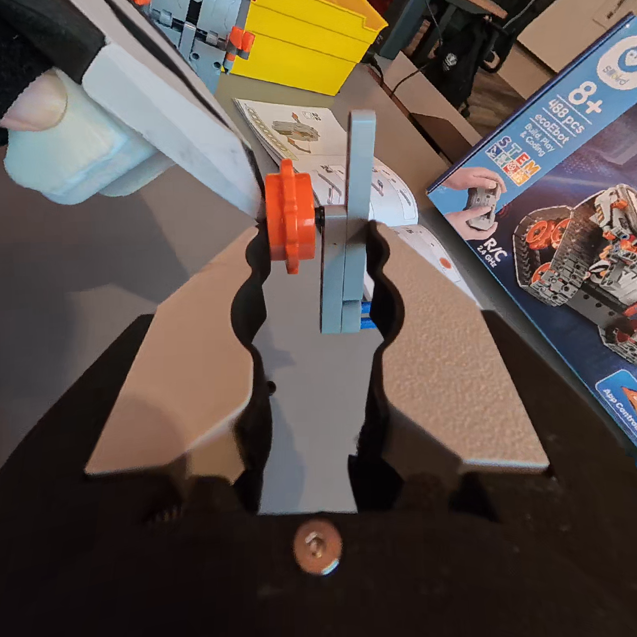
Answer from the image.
Query: What's the spatial distance between the grey beam assembly seen at <346, 237> and the surface at <484, 124>, in cm? Round it. Digits only.
Result: 363
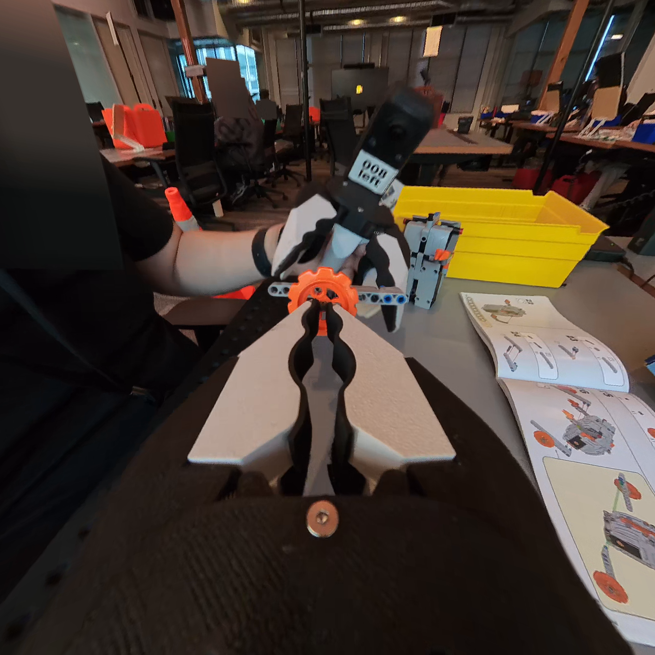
Query: What's the spatial distance between the open instruction booklet seen at <567, 390> and the yellow bin seen at <496, 241>, in cm? Round it. Digits only.
Result: 24
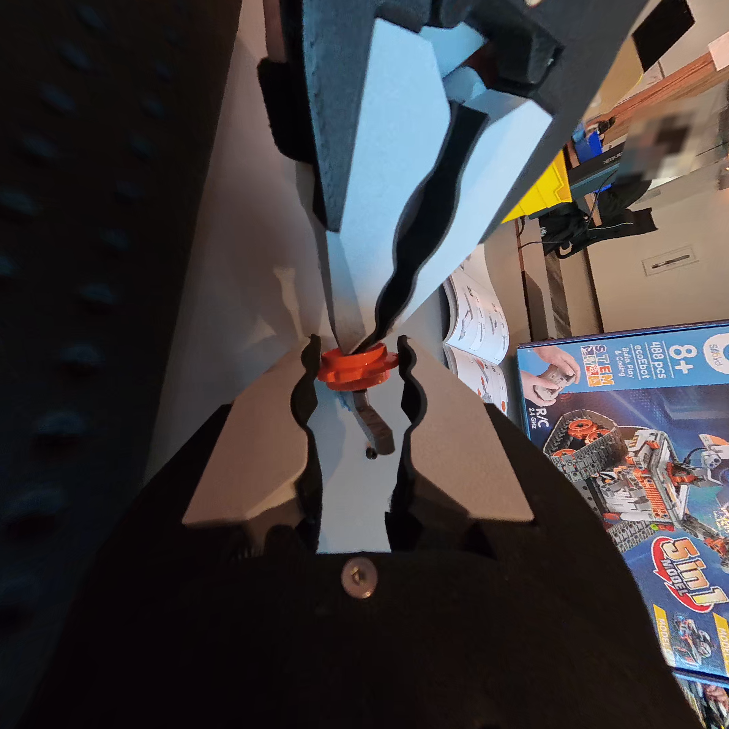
Query: What's the spatial distance between the grey beam seen at <373, 424> and the surface at <618, 484>, in cm? Round it. Digits only.
Result: 33
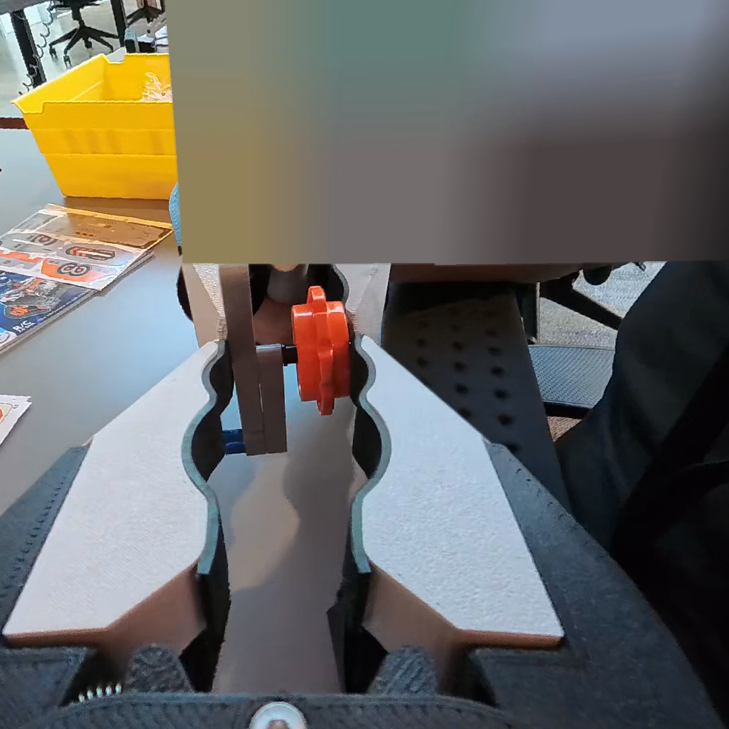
Query: What's the spatial distance between the yellow bin seen at <105, 134> and the surface at <34, 664>, in cm? Round it. Digits only.
Result: 56
